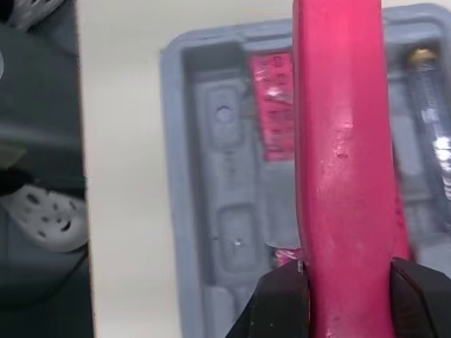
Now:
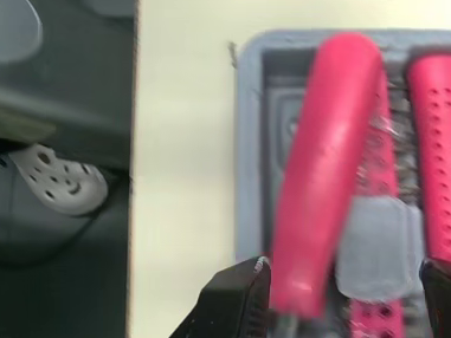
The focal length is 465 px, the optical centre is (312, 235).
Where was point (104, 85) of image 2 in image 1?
[68, 110]
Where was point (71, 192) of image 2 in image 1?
[62, 229]
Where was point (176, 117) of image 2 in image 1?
[118, 117]
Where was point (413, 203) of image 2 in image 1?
hidden
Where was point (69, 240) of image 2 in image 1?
[64, 274]
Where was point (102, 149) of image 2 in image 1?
[69, 169]
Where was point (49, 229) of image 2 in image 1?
[43, 266]
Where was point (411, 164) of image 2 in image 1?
hidden
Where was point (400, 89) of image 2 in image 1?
hidden
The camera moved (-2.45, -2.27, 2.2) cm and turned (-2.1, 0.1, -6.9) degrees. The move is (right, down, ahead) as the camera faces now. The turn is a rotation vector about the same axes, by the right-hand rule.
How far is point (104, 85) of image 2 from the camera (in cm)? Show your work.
Same point in image 1: (68, 110)
Lens distortion: small
With the camera's turn undone = (68, 110) rotated by (2.1, -0.1, 6.9) degrees = (82, 62)
Parallax in y = 62 − 85 = -23 px
Pixels from centre = 62 − 235 = -173 px
Depth = (focal length × move down − pixels from centre × move ahead) / parallax = (465 × (-2.27) − (-173) × 2.2) / (-23) = (-1055.55 − (-380.6)) / (-23) = -674.95 / (-23) = 29.3 cm
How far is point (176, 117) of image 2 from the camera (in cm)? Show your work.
Same point in image 1: (118, 117)
Lens distortion: small
With the camera's turn undone = (118, 117) rotated by (2.1, -0.1, 6.9) degrees = (132, 76)
Parallax in x = 132 − 176 = -44 px
Pixels from centre = 132 − 312 = -180 px
Depth = (focal length × move right − pixels from centre × move ahead) / parallax = (465 × (-2.45) − (-180) × 2.2) / (-44) = (-1139.25 − (-396)) / (-44) = -743.25 / (-44) = 16.9 cm
